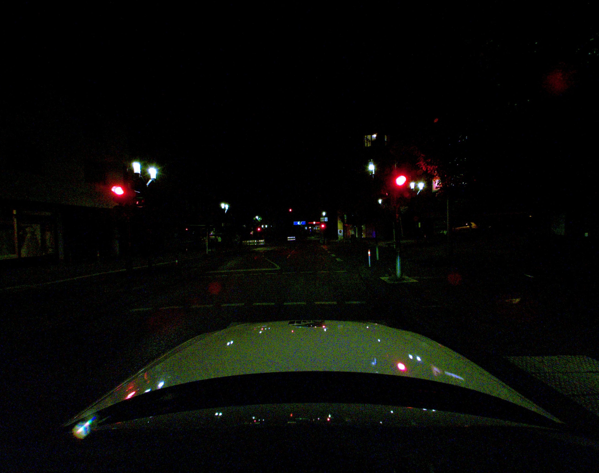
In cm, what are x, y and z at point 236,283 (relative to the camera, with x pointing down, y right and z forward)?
(157, -224, 744)

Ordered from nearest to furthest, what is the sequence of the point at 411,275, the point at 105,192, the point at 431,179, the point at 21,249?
1. the point at 431,179
2. the point at 411,275
3. the point at 21,249
4. the point at 105,192

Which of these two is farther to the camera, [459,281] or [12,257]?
[12,257]

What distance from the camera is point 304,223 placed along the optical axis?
62489 mm

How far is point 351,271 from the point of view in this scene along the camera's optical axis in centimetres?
916

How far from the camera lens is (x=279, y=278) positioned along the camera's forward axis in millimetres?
7897

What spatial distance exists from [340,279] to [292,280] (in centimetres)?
161

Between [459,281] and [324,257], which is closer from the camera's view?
[459,281]

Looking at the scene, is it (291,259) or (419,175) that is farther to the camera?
(291,259)

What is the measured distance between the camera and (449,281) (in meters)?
6.36

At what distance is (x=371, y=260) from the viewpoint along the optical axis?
1150cm

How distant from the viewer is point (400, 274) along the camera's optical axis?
281 inches

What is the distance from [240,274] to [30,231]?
42.5ft

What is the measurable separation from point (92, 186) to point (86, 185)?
0.33 m

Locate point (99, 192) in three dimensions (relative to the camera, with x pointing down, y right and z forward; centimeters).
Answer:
(-282, -1359, 1495)

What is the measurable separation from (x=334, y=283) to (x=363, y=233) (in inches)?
1601

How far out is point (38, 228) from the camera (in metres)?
13.1

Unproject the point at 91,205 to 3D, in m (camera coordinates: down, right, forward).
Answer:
(-1.85, -13.63, 14.39)

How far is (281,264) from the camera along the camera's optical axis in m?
11.9

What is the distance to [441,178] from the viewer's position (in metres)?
5.42

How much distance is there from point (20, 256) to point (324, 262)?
1696 centimetres

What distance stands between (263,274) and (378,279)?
4.42 m

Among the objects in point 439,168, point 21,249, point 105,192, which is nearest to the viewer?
point 439,168
